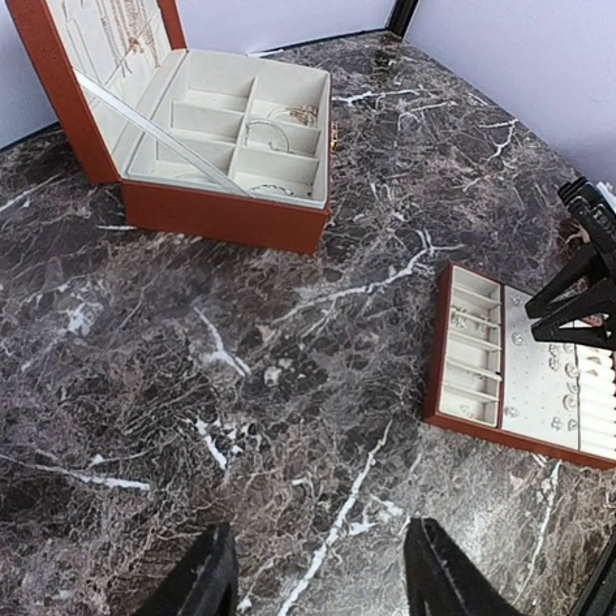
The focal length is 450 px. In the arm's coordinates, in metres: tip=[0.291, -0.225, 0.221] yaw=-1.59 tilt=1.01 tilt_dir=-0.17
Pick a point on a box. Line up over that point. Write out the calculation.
Box: at (237, 189)
Going straight down, the gripper lands at: (245, 553)
Gap right in the picture ≈ -0.029 m
Gap up in the picture ≈ 0.255 m
Picture right, in the arm's axes = (cos(yaw), sin(yaw)) = (cos(-1.59), sin(-1.59)) = (-0.019, -1.000)
Picture up, in the arm's axes = (-sin(yaw), cos(yaw)) = (1.000, -0.019)
Move = gap right · picture right + gap up · picture up = -0.029 · (-0.019, -1.000) + 0.255 · (1.000, -0.019) = (0.256, 0.024) m
Target = tip + move = (0.291, -0.225) + (0.256, 0.024) = (0.547, -0.201) m
Distance to move = √(0.256² + 0.024²) = 0.257 m
Lined up already (within 0.02 m)? 0.257 ≥ 0.02, so no
